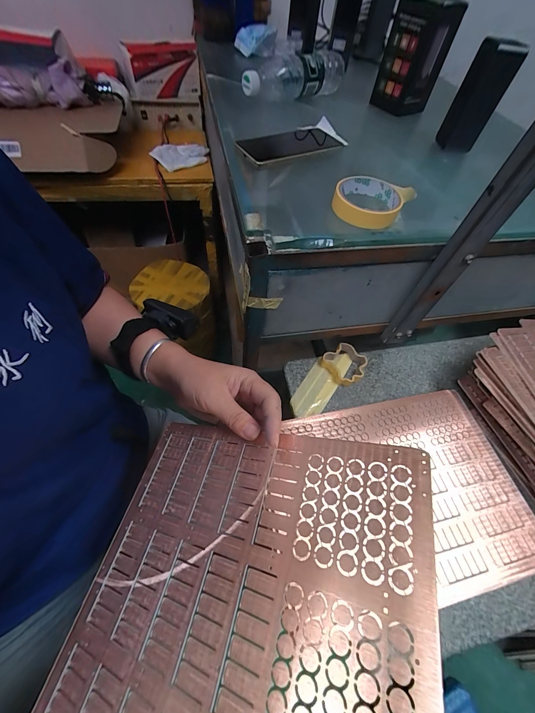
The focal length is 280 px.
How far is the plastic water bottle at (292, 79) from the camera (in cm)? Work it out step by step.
Endpoints: (241, 82), (344, 70)
Actual size ≈ 20.5 cm
Size in pixels = √((344 - 241)² + (82 - 70)²) = 104 px
Depth = focal length · actual size / size in pixels = 280 · 20.5 / 104 = 55.2 cm
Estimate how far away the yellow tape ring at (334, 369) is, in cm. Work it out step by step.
Endpoints: (327, 352), (354, 383)
Actual size ≈ 7.5 cm
Size in pixels = √((354 - 327)² + (383 - 352)²) = 41 px
Depth = focal length · actual size / size in pixels = 280 · 7.5 / 41 = 51.2 cm
